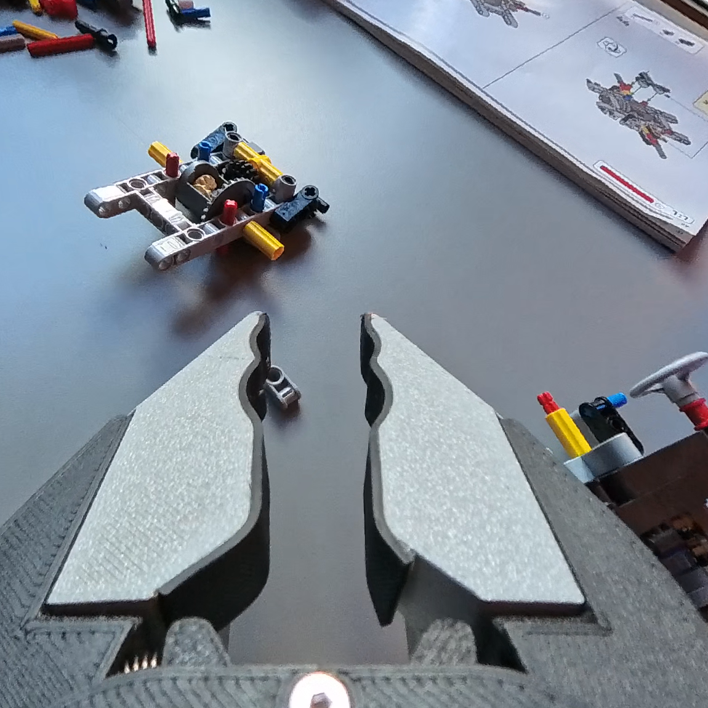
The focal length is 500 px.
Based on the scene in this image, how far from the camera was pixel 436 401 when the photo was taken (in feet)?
0.331

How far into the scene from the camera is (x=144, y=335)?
0.178 meters

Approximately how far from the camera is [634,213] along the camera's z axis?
26.0 cm

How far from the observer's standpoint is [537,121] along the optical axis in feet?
0.920

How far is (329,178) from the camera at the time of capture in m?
0.237

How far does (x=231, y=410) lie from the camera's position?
94mm

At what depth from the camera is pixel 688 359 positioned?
0.152 m

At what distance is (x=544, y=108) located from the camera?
0.946 feet

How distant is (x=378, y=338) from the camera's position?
0.122m

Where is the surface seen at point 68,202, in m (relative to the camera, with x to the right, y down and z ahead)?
(-0.120, -0.063, 0.199)

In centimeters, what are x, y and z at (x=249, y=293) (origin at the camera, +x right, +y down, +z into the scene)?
(-4.3, -2.4, 19.6)
